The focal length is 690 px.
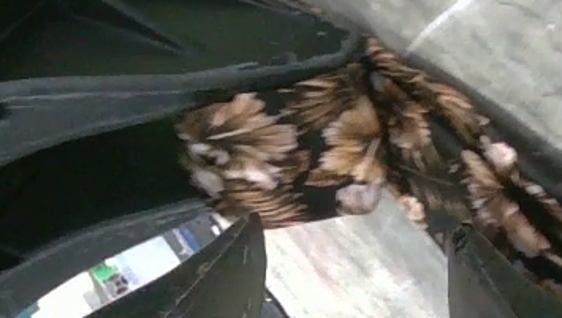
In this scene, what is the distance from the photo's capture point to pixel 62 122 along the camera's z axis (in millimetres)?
153

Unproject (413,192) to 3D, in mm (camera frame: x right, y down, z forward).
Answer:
(35, 9, 175)

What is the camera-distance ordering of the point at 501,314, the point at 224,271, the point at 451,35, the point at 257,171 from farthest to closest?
the point at 257,171 > the point at 451,35 > the point at 224,271 > the point at 501,314

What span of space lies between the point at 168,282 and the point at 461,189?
0.074 meters

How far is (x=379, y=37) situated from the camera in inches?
6.41

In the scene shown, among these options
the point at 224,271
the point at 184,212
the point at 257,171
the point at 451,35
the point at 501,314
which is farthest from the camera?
the point at 184,212

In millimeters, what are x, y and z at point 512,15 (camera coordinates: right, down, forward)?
(43, -27, 122)

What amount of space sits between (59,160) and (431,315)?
11.9 cm

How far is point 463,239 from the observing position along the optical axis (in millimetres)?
126

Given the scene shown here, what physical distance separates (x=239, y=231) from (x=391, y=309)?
0.391 feet

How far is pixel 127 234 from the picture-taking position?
0.188 metres

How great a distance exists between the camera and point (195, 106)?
157mm

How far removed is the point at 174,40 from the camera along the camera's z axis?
16.0cm

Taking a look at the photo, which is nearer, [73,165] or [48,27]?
[48,27]

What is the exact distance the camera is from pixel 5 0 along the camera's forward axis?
0.550 feet

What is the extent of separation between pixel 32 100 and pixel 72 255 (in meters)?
0.054

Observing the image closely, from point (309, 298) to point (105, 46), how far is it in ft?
0.580

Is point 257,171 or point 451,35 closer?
point 451,35

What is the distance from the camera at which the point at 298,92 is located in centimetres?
15.4

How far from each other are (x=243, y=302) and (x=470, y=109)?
62mm

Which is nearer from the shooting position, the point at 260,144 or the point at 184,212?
the point at 260,144

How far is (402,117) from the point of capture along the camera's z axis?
0.529 feet

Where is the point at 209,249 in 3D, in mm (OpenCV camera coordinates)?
(-12, 16, 127)
